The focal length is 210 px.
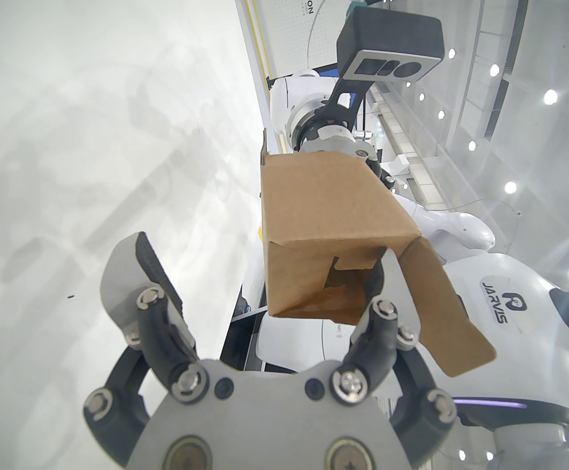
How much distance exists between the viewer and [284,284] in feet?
0.43

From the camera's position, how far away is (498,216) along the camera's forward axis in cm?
344.2

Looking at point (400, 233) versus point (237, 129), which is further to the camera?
point (237, 129)

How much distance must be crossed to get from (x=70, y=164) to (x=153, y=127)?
0.11 m

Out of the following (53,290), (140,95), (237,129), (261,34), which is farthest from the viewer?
(261,34)

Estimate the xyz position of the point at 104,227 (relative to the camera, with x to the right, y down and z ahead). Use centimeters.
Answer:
(-14.9, -1.0, 18.4)

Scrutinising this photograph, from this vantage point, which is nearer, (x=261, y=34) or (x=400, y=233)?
(x=400, y=233)

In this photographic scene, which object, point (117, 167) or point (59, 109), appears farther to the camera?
point (117, 167)

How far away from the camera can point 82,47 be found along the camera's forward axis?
159 millimetres

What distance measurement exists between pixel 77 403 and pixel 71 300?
0.265 ft

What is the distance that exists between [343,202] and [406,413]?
0.10 m

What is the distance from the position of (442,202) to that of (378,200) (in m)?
5.92

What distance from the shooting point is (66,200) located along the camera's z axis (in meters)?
0.15

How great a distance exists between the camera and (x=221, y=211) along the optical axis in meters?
0.39

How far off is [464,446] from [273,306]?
5.23 meters

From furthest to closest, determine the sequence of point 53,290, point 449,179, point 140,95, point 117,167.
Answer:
point 449,179
point 140,95
point 117,167
point 53,290

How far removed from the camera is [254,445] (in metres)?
0.04

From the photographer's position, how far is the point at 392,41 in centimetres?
12.5

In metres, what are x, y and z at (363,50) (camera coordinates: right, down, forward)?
(0.058, -0.118, 0.126)

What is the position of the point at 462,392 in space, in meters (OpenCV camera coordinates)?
(0.293, 0.237, 0.298)

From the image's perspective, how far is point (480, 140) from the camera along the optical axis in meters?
3.63

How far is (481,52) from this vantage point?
3152 mm

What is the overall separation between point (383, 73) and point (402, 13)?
0.117 ft
